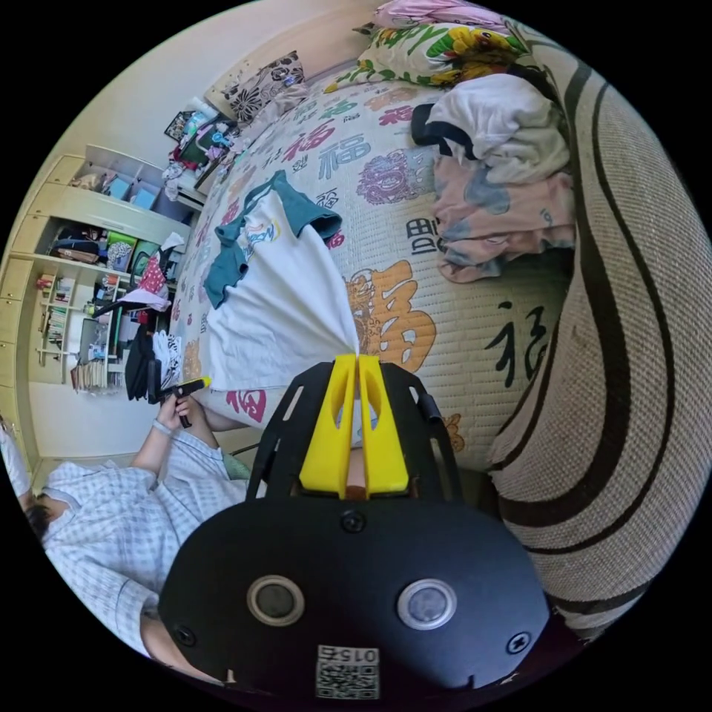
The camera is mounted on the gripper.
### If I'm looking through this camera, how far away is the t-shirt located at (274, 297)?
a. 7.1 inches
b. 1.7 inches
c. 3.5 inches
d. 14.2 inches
d

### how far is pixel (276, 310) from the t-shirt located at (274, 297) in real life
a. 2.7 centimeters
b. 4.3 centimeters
a

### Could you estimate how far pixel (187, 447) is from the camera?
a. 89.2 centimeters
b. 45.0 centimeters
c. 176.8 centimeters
b

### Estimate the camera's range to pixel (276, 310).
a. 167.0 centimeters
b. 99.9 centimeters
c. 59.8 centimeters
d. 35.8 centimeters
d

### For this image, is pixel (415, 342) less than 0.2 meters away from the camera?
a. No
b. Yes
a

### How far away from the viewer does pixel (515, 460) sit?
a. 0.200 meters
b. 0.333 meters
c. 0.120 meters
c

